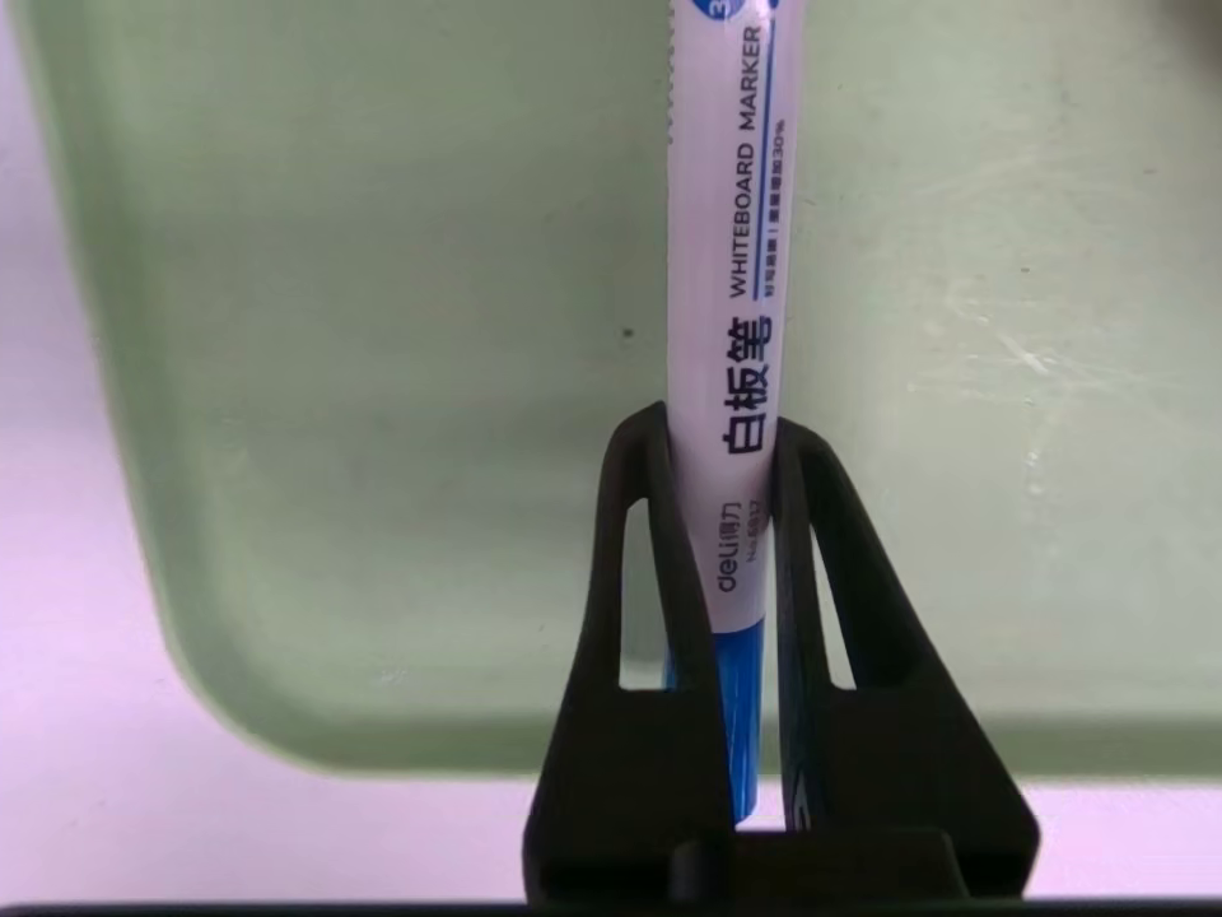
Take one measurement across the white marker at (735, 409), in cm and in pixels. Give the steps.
Real size ~ 1.7 cm
Opposite edges: (668, 408), (777, 410)
Size in the image = sqrt((777 - 668)**2 + (410 - 408)**2) = 109 px
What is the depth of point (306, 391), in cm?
15.1
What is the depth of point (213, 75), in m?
0.13
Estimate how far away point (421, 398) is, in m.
0.15
